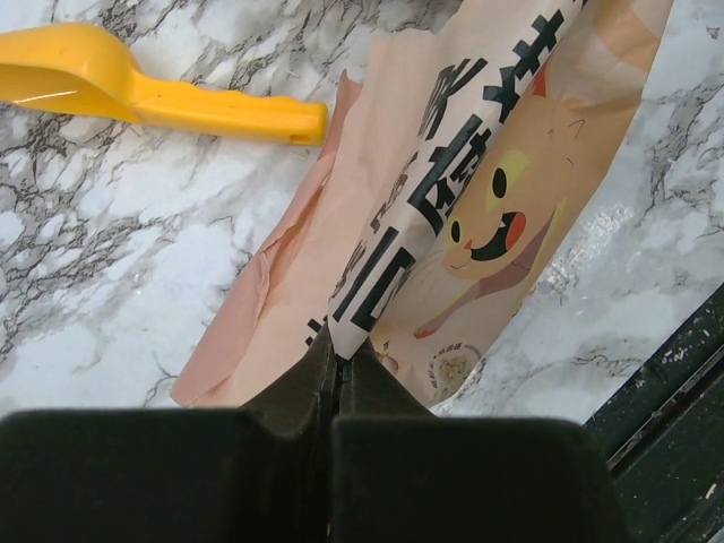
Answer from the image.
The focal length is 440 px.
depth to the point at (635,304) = 0.27 metres
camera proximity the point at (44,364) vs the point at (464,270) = the point at (464,270)
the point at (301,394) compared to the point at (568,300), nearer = the point at (301,394)
